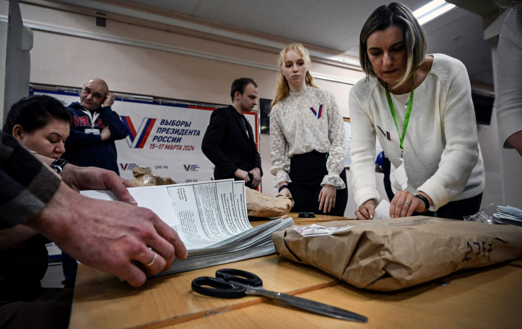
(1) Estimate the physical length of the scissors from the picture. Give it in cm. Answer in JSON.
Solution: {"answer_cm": 19.8}
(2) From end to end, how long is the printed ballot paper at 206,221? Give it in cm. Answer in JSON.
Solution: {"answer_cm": 33.2}
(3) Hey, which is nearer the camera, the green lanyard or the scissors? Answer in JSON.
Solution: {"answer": "scissors"}
